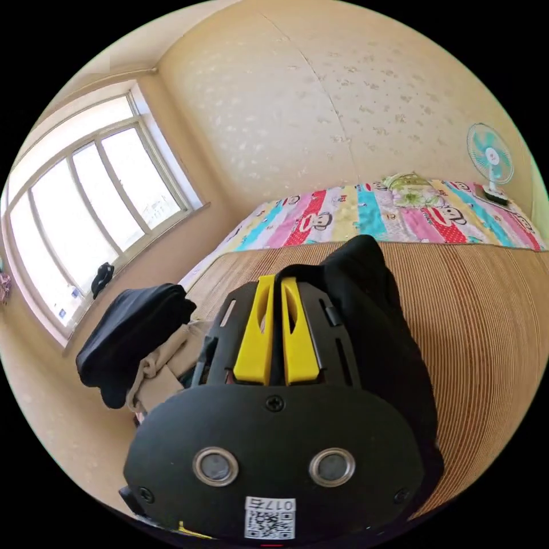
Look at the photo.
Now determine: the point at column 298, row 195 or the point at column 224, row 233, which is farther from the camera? the point at column 224, row 233
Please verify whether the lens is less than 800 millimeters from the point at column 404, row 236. yes
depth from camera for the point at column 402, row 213 approximately 527 millimeters
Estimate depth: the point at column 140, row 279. approximately 1007 millimeters
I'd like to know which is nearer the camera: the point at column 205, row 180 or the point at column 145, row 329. the point at column 145, row 329
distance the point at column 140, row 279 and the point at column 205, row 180 approximately 1124 millimeters
